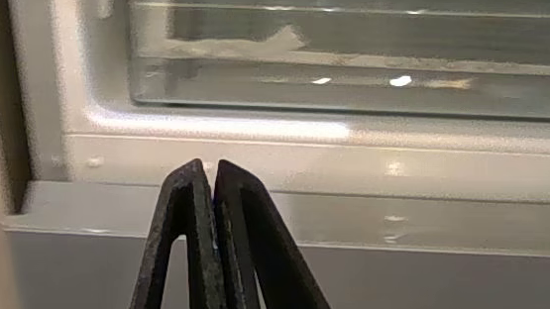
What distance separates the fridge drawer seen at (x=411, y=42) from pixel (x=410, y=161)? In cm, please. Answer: 8.5 cm
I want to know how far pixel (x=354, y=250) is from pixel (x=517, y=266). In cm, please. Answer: They're about 10.7 cm apart.
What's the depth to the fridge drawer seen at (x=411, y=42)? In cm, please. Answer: Close to 46.1 cm.
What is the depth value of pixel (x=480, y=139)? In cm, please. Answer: Approximately 48.6 cm.
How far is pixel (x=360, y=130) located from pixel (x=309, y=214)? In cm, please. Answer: Looks like 7.2 cm.
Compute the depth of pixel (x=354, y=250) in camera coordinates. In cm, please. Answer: That's 43.6 cm.
